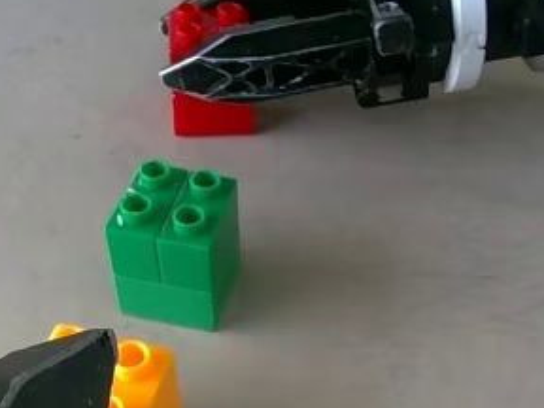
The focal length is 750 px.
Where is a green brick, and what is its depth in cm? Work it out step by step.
Pixel: (135, 221)
Edges: (127, 276), (156, 160)
Size in pixels = √((156 − 127)² + (276 − 160)²) = 120 px
Actual size ≈ 3.5 cm
Depth = focal length × actual size / size in pixels = 750 × 3.5 / 120 = 21.9 cm
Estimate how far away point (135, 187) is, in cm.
21.9
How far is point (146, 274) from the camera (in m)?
0.22
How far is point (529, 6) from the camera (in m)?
0.24
